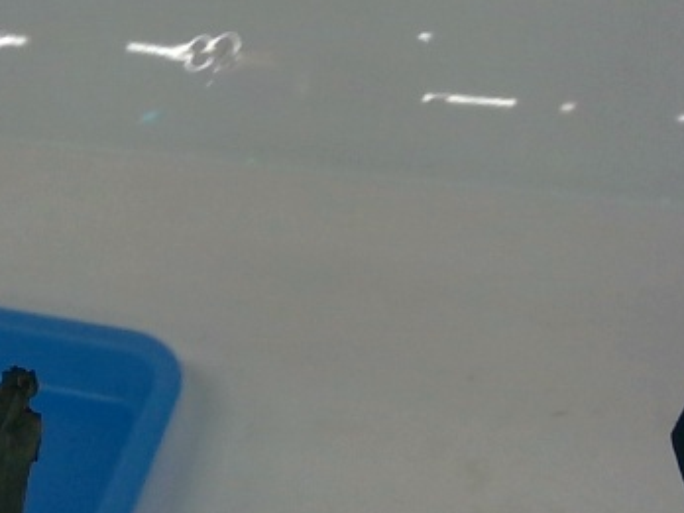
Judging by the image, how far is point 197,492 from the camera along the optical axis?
0.362 m

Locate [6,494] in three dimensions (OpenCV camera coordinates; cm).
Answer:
(-3.9, 2.8, 8.9)

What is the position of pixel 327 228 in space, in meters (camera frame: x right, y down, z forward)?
(-0.011, -0.019, 0.534)

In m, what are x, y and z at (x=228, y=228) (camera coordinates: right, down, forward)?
(-0.077, -0.019, 0.526)

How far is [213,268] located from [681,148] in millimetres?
350

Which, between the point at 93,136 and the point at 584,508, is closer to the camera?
the point at 584,508

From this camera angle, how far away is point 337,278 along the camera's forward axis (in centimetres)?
49.3

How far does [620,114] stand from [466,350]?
0.242 metres

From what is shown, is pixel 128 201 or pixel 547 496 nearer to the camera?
pixel 547 496

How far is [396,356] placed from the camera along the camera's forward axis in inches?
17.46

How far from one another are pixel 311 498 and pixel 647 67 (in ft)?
1.302

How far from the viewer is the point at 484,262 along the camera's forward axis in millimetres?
519

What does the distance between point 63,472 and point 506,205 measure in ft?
1.167

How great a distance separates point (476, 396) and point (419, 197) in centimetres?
19.0

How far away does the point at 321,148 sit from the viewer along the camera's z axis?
0.600 meters

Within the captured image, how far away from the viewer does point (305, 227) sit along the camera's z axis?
534 millimetres

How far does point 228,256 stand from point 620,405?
24.3cm

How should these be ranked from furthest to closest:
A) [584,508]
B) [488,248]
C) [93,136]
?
[93,136], [488,248], [584,508]

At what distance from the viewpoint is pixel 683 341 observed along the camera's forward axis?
1.548 feet

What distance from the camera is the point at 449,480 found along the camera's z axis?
382mm

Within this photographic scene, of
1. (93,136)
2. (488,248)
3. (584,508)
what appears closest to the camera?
(584,508)

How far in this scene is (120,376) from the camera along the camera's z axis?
0.388m

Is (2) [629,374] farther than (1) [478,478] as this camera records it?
Yes
